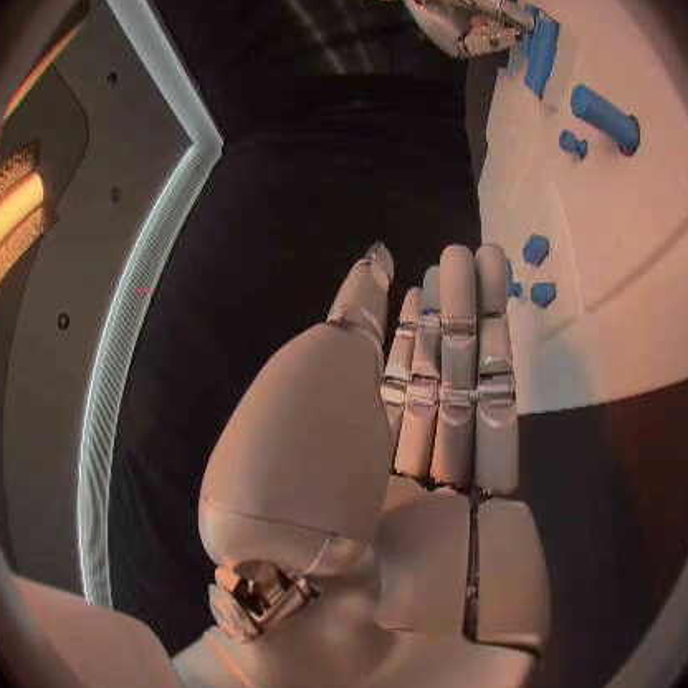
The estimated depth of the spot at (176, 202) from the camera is 1.342 m.
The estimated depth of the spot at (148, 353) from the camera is 1.166 m.
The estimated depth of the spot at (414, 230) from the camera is 0.749 m.
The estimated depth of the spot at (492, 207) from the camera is 0.286 m.
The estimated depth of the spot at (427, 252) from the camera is 0.716 m.
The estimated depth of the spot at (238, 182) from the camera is 1.240 m.
